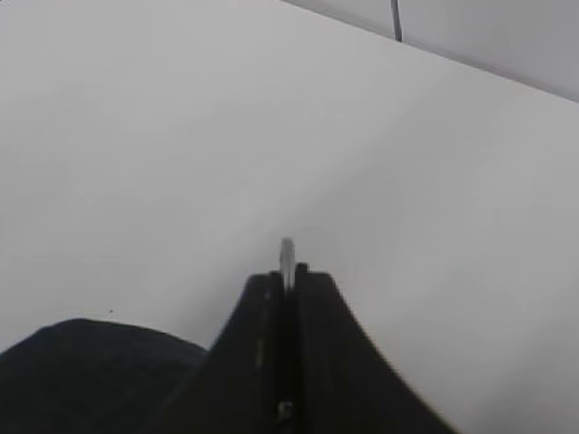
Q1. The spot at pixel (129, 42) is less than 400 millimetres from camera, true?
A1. no

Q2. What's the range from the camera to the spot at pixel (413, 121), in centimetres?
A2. about 45.1 centimetres

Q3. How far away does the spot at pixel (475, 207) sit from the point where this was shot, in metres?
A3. about 0.392 metres

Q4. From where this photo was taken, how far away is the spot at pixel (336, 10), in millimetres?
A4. about 548 millimetres

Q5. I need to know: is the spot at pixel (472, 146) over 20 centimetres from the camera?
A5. yes

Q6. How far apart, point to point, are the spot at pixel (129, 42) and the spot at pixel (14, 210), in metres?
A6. about 0.200 metres

